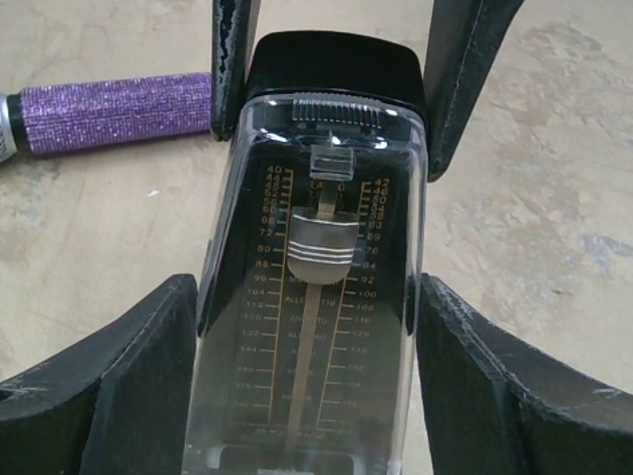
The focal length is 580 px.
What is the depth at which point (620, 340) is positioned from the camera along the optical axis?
1.071 ft

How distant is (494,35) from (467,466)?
0.286 feet

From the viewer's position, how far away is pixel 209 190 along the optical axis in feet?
1.21

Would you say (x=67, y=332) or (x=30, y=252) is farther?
(x=30, y=252)

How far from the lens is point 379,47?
0.13 meters

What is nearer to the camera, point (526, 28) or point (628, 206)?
point (628, 206)

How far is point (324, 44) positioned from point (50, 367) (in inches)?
3.39

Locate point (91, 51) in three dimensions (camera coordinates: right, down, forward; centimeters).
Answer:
(-17.7, -14.6, 44.9)

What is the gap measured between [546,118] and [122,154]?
12.56 inches

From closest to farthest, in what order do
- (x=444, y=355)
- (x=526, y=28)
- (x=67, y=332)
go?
(x=444, y=355), (x=67, y=332), (x=526, y=28)

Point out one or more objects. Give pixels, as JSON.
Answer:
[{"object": "clear cover", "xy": [309, 426]}]

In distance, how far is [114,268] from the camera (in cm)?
32.2

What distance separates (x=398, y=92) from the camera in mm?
121

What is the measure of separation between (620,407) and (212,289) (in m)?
0.09

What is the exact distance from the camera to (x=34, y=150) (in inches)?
13.81

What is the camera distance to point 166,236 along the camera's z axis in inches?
13.40

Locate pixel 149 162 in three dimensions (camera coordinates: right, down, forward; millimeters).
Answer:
(-110, -49, 377)

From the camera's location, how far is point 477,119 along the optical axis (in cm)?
44.4
